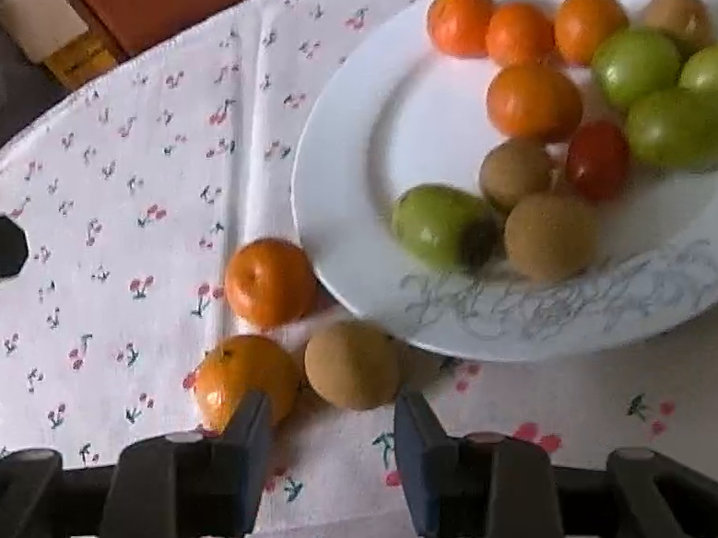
Which half of the photo should I crop off to keep the brown kiwi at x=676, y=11, right or left?
left
If the robot must leave behind whichever item appears nearer the bottom of the photo, which of the brown round fruit at x=347, y=360 or the brown kiwi does it take?
the brown kiwi
Panning a tight window horizontally from the brown round fruit at x=347, y=360 toward the brown kiwi: is that a pan to the left or right?
right
Suppose the picture is drawn on a screen starting at its bottom row. Which shows up first, the brown kiwi or the brown round fruit at x=347, y=360?
the brown round fruit
